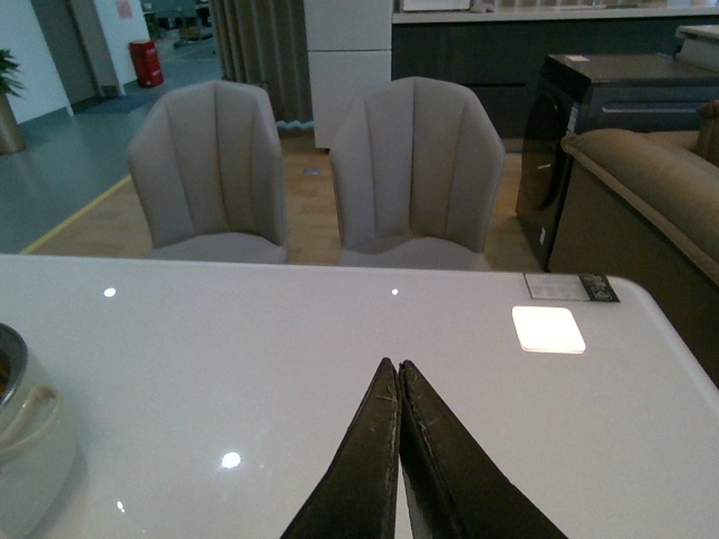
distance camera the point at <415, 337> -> I'd say 65.3 centimeters.
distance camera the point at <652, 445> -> I'd say 49.6 centimeters.
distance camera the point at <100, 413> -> I'd say 53.3 centimeters.
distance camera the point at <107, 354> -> I'd say 62.7 centimeters.
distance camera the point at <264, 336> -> I'd say 65.9 centimeters.
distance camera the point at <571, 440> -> I'd say 50.0 centimeters.
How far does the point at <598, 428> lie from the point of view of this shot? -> The depth is 51.5 centimeters.
